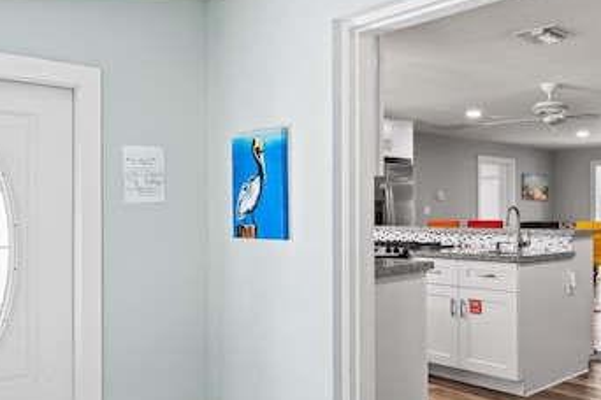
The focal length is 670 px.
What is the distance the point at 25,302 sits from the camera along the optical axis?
3.09 meters

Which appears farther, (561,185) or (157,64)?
(561,185)

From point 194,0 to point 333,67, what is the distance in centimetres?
112

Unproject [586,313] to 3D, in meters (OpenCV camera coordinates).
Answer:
(2.14, 0.86, 4.82)

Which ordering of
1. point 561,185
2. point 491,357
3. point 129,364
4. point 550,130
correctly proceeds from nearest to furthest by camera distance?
point 129,364 < point 491,357 < point 550,130 < point 561,185

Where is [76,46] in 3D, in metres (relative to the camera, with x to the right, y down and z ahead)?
(-0.99, -0.69, 3.15)

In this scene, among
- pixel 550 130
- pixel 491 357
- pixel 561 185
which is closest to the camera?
pixel 491 357

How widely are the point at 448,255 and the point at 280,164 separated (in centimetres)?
200

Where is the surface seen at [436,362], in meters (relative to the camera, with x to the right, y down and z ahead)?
(0.98, 1.16, 4.73)

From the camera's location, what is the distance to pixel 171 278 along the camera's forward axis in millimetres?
3431

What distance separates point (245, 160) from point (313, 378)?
41.6 inches

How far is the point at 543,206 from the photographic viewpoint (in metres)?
12.1

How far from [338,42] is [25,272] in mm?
1670

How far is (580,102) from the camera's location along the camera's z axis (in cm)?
672

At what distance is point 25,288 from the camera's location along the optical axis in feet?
10.1

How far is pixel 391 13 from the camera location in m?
2.53

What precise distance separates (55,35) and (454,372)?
3333 millimetres

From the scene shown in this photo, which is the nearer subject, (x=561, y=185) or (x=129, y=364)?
(x=129, y=364)

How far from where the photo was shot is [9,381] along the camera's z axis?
3051mm

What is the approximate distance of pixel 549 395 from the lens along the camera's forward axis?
4.24 meters

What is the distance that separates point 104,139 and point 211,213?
25.2 inches

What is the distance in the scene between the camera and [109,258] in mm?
3222

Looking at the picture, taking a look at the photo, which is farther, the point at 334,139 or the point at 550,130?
the point at 550,130
